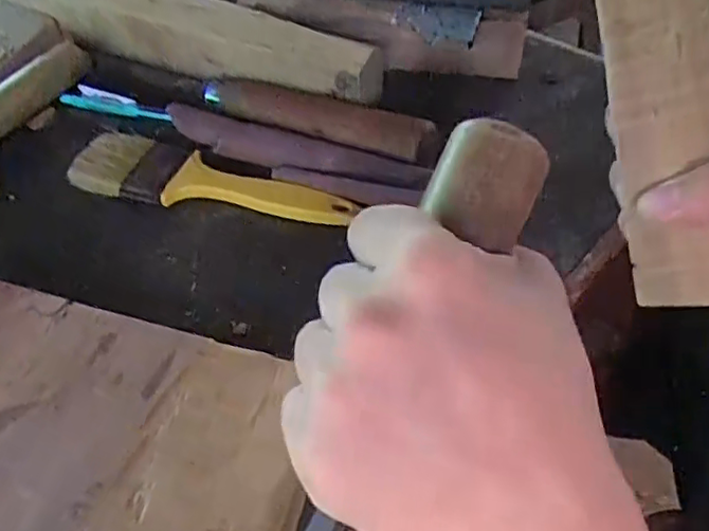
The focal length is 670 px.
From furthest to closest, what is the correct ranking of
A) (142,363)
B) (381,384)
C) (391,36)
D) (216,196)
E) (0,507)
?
(391,36), (216,196), (142,363), (0,507), (381,384)

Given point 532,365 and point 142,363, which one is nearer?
point 532,365

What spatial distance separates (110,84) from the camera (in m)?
0.442

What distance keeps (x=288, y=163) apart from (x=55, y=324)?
0.495ft

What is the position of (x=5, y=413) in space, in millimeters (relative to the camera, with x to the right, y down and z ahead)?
(-146, 62, 280)

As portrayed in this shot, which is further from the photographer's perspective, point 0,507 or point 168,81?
point 168,81

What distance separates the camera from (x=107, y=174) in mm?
381

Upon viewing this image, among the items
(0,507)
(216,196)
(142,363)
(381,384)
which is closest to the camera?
(381,384)

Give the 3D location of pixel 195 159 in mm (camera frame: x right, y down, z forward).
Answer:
(-94, -63, 395)

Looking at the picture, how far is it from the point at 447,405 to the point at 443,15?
1.018 feet

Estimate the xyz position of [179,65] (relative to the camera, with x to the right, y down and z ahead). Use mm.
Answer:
(-113, -129, 431)

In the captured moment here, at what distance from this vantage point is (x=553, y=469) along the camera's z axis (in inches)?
6.94

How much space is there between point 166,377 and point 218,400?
0.086 feet

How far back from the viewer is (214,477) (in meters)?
0.256

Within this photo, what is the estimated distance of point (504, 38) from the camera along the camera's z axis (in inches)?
16.55

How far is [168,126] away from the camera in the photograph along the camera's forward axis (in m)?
0.410

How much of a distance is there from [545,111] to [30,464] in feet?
1.224

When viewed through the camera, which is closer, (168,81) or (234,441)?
(234,441)

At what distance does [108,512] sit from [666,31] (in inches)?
11.14

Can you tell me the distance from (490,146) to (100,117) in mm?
308

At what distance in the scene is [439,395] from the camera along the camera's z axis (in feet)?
0.555

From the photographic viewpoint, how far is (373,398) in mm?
167

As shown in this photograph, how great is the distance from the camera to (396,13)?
1.374ft
